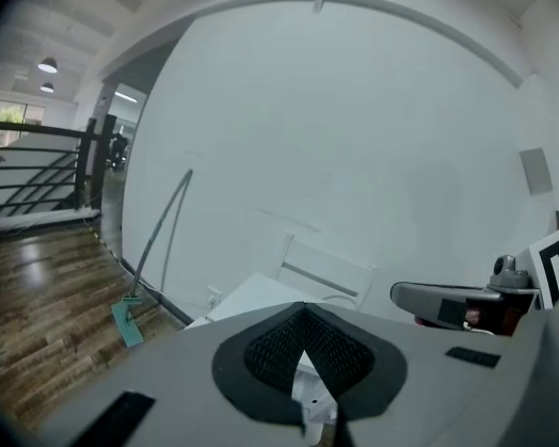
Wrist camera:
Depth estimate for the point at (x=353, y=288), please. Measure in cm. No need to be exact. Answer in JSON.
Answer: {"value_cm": 51}
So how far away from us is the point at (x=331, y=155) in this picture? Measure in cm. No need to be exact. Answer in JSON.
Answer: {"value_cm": 53}
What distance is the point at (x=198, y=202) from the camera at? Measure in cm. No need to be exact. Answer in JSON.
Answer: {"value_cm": 72}
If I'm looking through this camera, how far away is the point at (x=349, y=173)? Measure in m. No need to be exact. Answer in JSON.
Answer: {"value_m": 0.51}
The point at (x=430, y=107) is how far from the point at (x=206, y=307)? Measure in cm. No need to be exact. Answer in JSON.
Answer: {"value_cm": 139}
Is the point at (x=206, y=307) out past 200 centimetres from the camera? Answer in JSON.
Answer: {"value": false}
